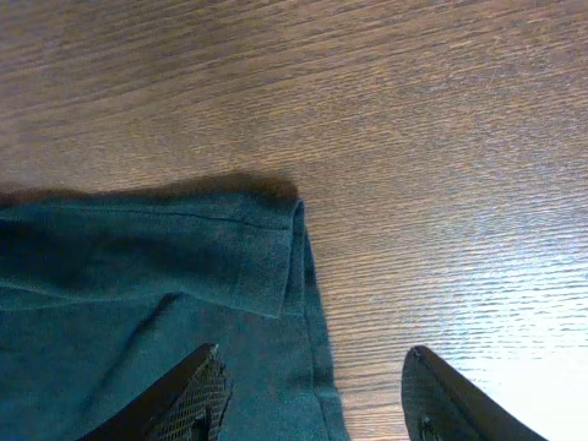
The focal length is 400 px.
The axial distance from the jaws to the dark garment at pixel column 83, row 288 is 9.4 centimeters.
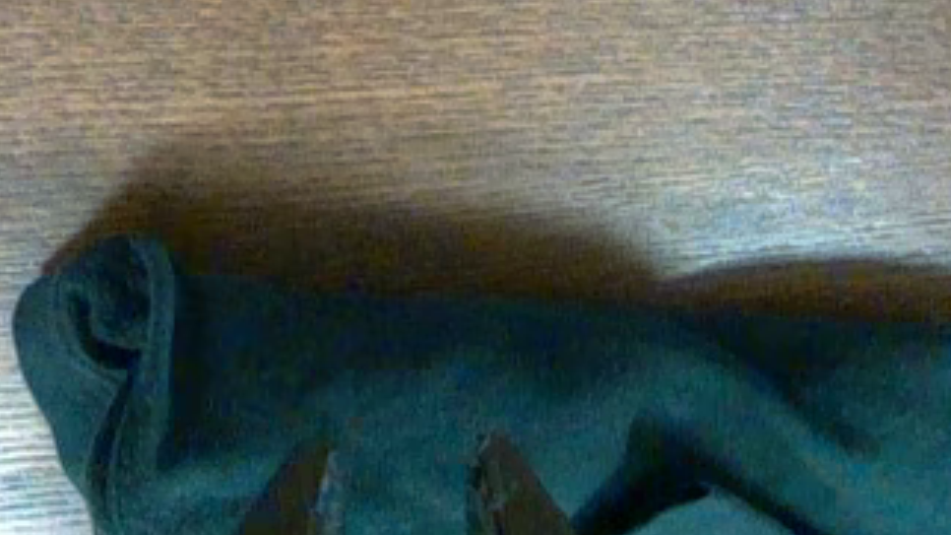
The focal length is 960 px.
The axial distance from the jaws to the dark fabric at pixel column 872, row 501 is 6.5 centimeters.
